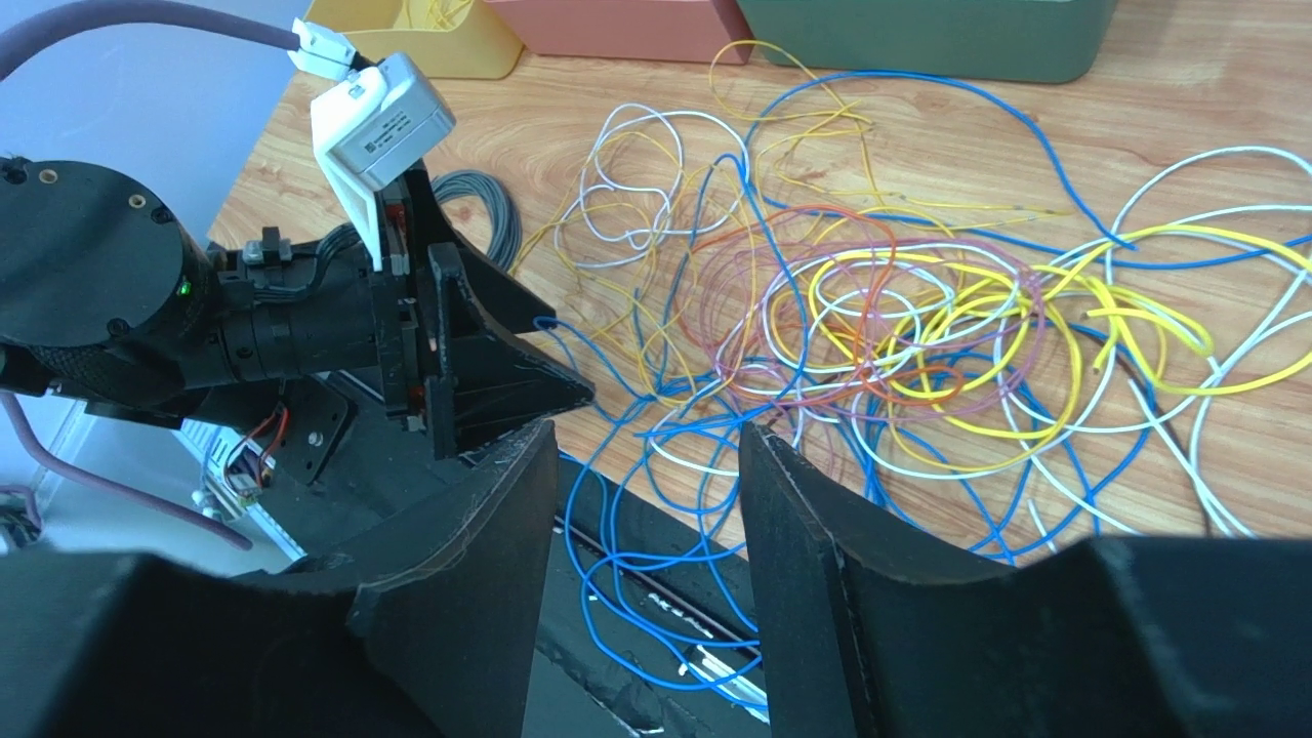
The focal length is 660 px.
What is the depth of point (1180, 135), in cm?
29.3
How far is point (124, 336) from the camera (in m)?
0.198
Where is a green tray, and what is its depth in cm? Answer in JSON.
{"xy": [986, 39], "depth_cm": 31.3}
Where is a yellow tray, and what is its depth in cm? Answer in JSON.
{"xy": [457, 39], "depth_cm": 48.6}
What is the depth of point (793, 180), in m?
0.361
